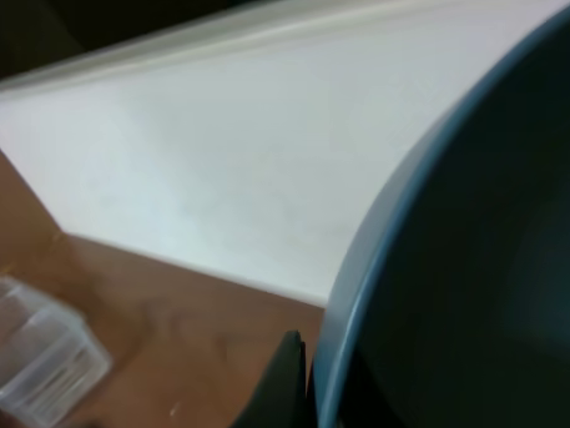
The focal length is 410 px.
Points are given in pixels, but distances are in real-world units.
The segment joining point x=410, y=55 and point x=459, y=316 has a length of 9.4 inches.
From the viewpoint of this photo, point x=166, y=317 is 26.3 inches away.
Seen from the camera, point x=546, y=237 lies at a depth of 4.3 inches.
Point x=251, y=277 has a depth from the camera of 25.3 inches.
